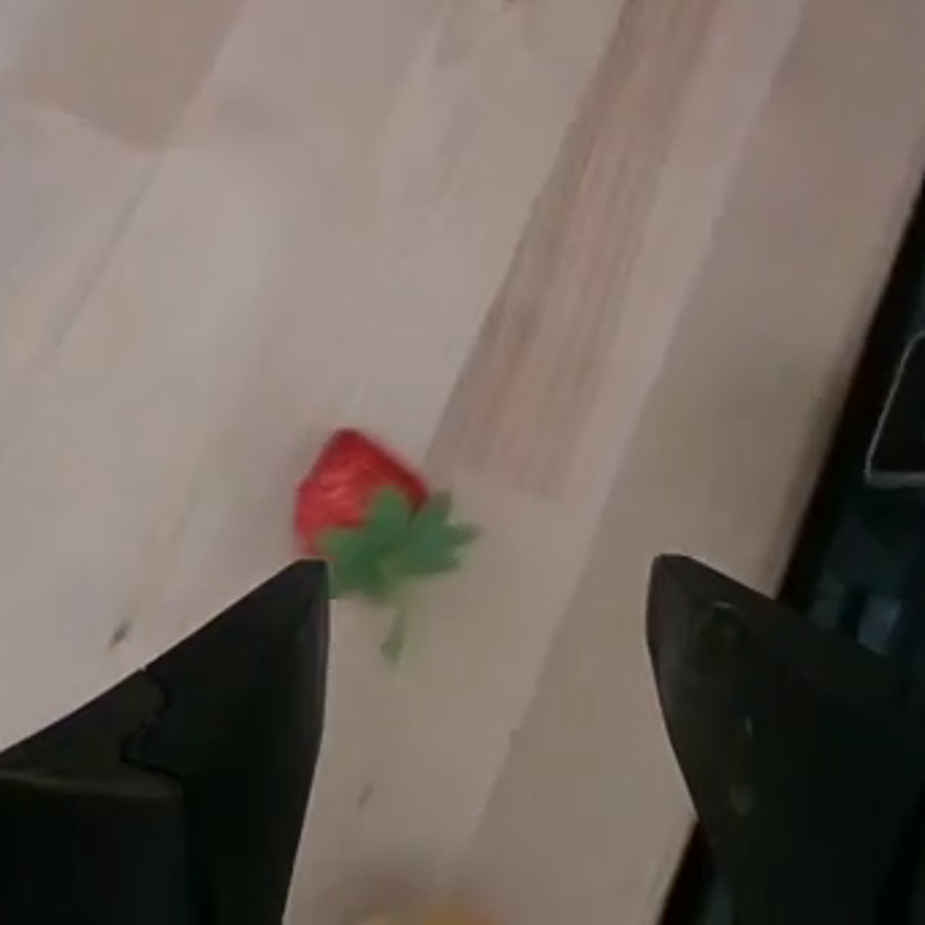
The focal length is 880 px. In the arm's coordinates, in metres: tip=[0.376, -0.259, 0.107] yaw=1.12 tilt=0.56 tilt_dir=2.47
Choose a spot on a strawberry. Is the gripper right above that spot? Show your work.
Strawberry: pixel (356, 500)
Where the gripper would land: (382, 611)
Gap right in the picture ≈ -0.007 m
Gap up in the picture ≈ 0.022 m
Picture right, in the arm's axes = (cos(yaw), sin(yaw)) = (cos(1.12), sin(1.12)) = (0.436, 0.900)
Picture up, in the arm's axes = (-sin(yaw), cos(yaw)) = (-0.900, 0.436)
Move = gap right · picture right + gap up · picture up = -0.007 · (0.436, 0.900) + 0.022 · (-0.900, 0.436) = (-0.023, 0.003) m
Goal = tip + move = (0.376, -0.259) + (-0.023, 0.003) = (0.353, -0.256) m
Distance to move = √((-0.023)² + 0.003²) = 0.023 m
Lined up (within 0.02 m)? 0.023 ≥ 0.02, so no
